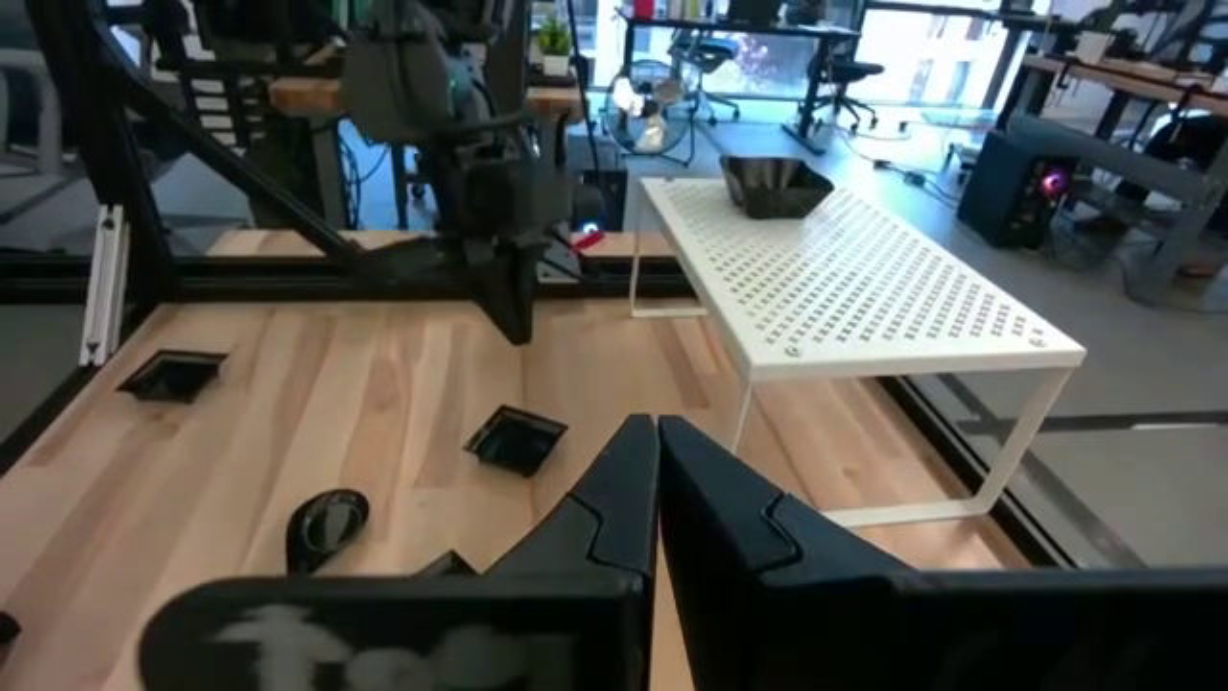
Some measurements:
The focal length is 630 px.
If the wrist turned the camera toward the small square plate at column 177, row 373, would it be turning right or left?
left
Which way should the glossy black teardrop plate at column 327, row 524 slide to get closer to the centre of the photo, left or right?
right
